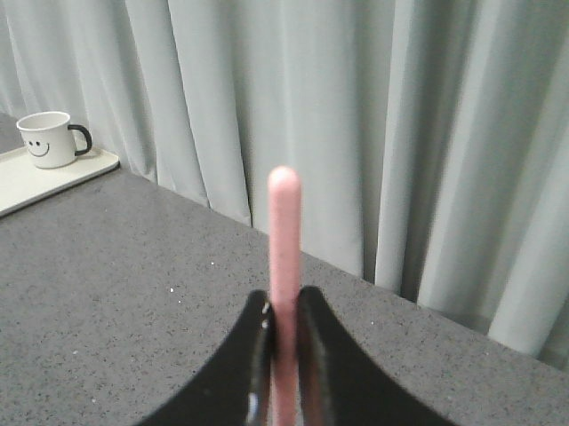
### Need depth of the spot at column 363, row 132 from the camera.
50.9 cm

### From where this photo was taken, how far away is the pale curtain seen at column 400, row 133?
46.3 cm

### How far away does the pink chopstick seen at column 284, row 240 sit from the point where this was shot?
9.8 cm

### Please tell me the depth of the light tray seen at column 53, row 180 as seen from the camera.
82.0 cm

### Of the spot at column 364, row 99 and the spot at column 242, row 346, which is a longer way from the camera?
the spot at column 364, row 99

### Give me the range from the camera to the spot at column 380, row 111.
49.5 cm

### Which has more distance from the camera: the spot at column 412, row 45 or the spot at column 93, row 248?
the spot at column 93, row 248

